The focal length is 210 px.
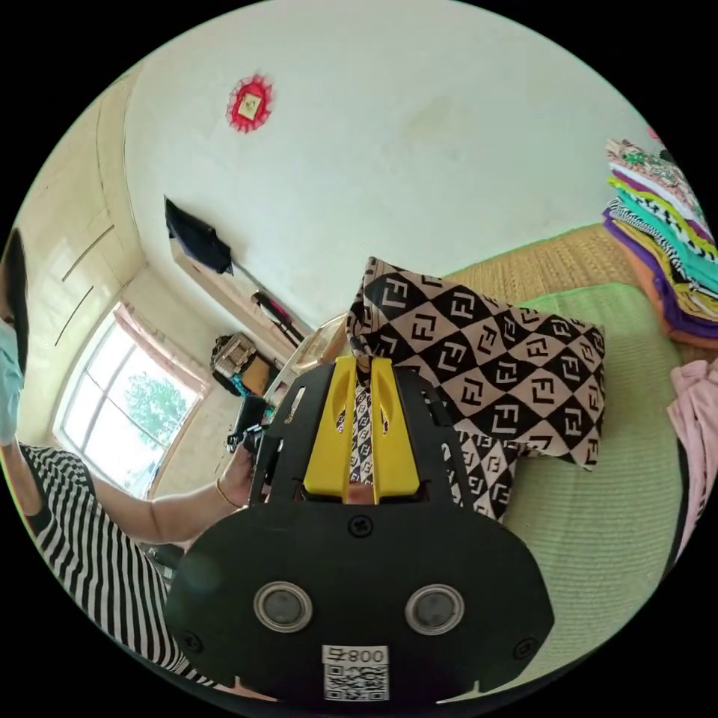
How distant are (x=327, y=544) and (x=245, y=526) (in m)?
0.023

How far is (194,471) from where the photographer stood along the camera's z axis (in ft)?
8.426

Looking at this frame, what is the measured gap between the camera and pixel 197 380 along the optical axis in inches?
106.00

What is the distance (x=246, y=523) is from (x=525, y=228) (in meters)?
0.921

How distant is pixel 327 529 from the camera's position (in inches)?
1.73

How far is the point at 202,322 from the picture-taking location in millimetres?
2758

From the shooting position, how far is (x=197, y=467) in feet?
8.562

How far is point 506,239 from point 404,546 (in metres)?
0.896

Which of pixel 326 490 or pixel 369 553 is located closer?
pixel 369 553

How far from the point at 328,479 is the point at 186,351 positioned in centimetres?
375.6

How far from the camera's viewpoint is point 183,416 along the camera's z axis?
103.76 inches

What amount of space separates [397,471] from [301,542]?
3.8 cm

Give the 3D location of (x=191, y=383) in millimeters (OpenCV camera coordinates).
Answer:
(-2665, 263, 2642)

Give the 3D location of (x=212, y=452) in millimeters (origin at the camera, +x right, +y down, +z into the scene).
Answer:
(-2502, 1432, 2800)

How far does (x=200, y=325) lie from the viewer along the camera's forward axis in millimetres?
2738

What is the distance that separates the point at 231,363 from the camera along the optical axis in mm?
2384

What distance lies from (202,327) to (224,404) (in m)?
1.295

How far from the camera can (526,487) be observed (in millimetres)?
224

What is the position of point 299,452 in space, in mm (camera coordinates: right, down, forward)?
(-22, 30, 68)
